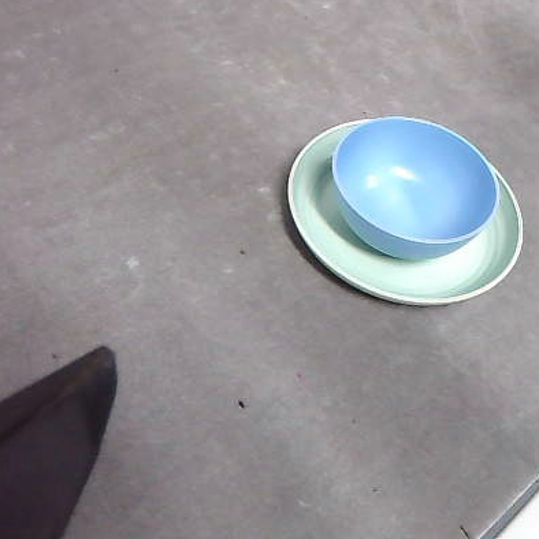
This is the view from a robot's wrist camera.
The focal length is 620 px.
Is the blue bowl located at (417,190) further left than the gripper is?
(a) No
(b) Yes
a
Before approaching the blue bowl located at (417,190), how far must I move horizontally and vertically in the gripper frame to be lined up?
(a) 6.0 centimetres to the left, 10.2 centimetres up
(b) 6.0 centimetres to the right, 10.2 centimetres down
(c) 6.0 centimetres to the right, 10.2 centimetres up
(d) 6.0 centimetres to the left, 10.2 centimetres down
b
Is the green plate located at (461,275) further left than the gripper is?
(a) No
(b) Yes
a
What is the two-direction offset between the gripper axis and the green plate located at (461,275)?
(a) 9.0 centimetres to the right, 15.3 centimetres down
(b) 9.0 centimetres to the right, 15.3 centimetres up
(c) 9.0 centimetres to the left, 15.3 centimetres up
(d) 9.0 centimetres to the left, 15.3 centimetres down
a
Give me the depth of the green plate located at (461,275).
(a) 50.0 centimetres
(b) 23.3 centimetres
a
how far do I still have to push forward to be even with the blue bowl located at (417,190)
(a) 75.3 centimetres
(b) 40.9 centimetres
b
